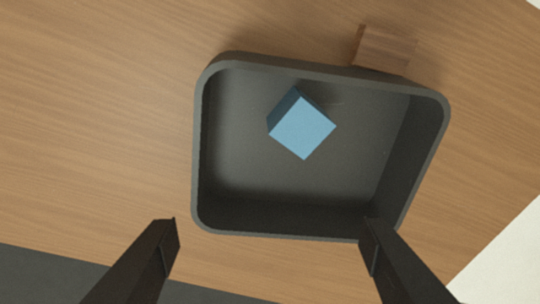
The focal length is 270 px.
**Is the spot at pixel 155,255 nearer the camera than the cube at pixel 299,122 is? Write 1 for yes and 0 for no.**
1

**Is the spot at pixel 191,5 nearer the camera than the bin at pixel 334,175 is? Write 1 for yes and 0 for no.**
1

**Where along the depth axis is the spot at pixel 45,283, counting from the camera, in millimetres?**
It's roughly 1302 millimetres from the lens.

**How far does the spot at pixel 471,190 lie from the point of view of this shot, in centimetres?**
30.2 centimetres, roughly.

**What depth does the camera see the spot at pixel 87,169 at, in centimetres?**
Close to 25.9 centimetres.

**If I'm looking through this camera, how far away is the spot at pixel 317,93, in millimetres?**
Its depth is about 237 millimetres.

